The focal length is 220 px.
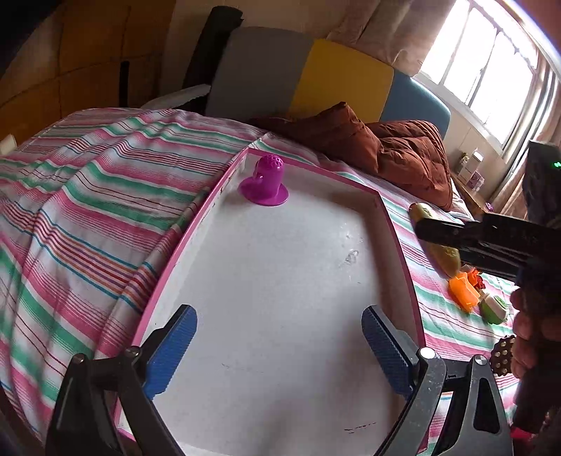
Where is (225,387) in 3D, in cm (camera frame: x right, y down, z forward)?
(-3.2, 8.6, 10.6)

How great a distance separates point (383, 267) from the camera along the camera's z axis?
20.9cm

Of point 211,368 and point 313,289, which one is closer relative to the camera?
point 211,368

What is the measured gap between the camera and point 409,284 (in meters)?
0.166

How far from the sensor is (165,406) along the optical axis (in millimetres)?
86

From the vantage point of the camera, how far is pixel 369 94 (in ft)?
2.254

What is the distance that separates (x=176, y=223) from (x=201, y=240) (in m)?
0.026

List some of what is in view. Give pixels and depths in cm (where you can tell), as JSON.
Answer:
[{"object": "green-and-white box", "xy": [494, 309]}, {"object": "pink-rimmed tray", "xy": [396, 241], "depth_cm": 20.4}, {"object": "purple cup", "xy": [265, 181], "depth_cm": 22.1}, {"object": "striped cloth", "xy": [87, 196]}, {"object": "yellow egg", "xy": [442, 257], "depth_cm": 13.3}]

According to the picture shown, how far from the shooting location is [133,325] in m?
0.109

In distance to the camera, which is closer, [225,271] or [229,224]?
[225,271]

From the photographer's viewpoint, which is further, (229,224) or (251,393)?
(229,224)

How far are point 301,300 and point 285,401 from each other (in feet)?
0.256

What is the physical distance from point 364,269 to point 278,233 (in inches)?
3.66

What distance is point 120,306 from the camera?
10.8cm

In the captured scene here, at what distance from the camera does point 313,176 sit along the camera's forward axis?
265 mm

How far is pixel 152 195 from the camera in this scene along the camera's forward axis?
0.202 meters

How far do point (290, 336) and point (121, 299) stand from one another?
118mm

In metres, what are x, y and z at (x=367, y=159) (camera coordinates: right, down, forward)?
(0.168, -0.162, 0.362)
